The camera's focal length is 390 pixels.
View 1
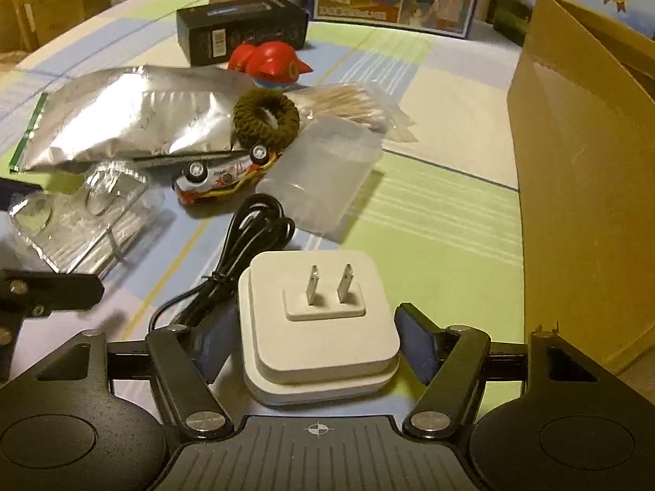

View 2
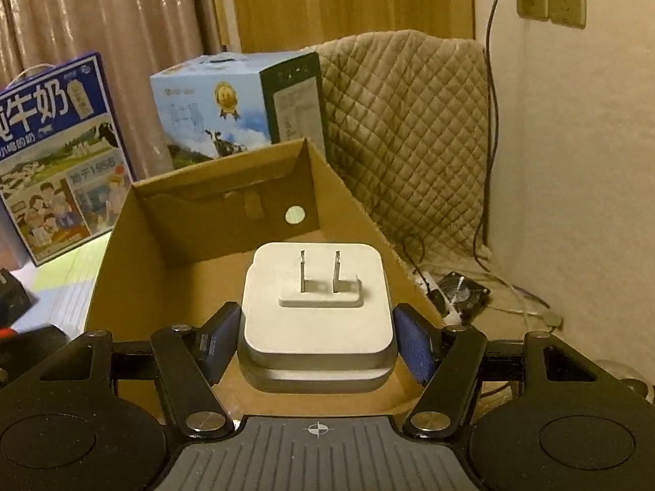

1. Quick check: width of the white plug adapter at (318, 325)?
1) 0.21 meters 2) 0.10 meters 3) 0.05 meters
3) 0.05 meters
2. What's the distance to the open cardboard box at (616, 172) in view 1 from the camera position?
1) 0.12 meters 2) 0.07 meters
1) 0.12 meters
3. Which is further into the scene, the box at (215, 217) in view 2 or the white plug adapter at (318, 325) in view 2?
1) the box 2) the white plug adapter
1) the box
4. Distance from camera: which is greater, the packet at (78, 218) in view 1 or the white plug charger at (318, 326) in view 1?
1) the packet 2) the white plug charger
1) the packet
